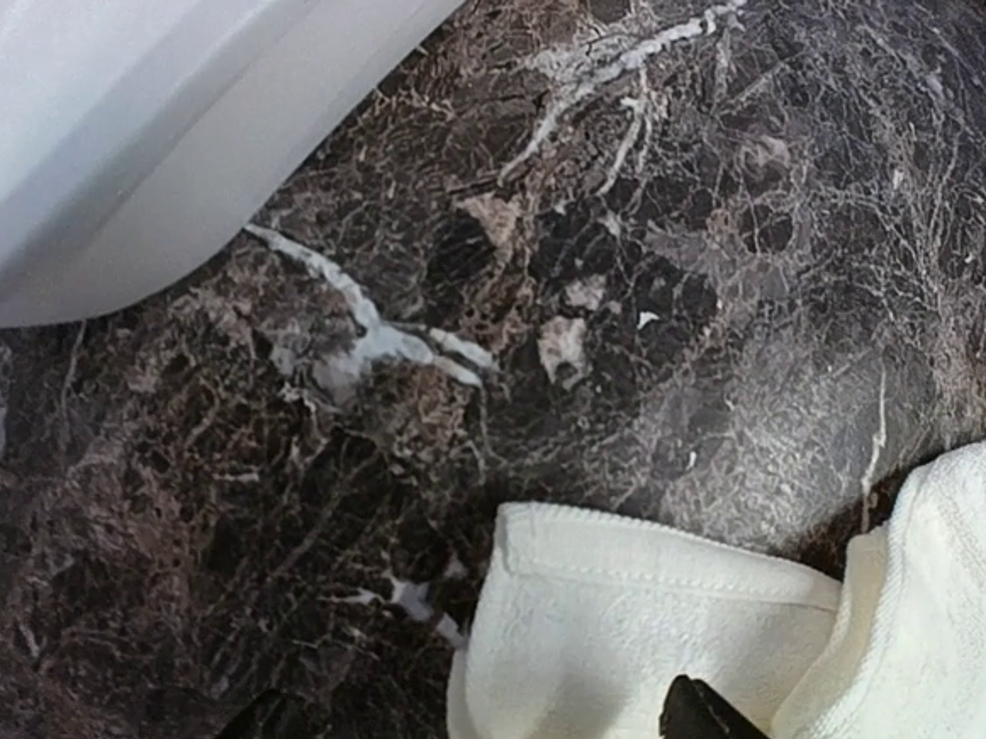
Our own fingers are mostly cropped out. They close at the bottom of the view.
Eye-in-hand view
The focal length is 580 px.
> Tell me which way, left or right, the TCP should go for the white basin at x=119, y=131.
Left.
> From the jaws, how far left or right is the towel at x=888, y=678? No need to be exact. Don't use digits.
Three inches right.
